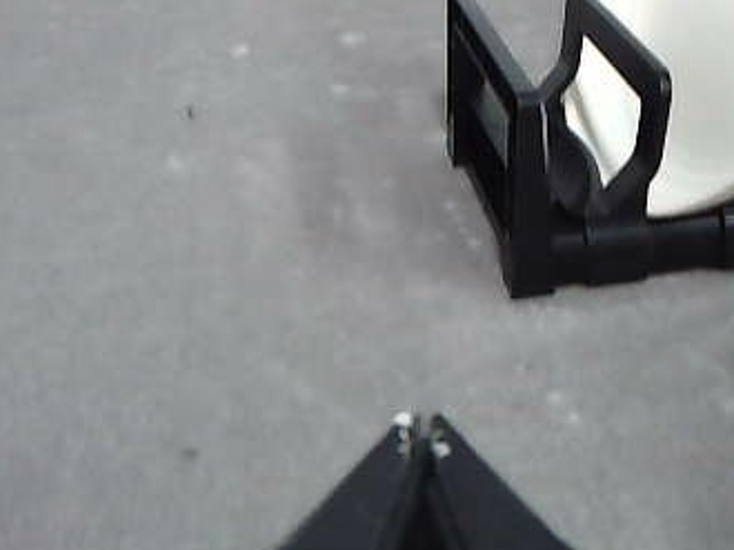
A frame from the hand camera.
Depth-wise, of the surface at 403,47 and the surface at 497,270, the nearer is the surface at 497,270.
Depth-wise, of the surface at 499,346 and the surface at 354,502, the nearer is the surface at 354,502.
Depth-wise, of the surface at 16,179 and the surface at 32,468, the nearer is the surface at 32,468.
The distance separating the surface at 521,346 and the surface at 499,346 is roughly 0.8 cm.
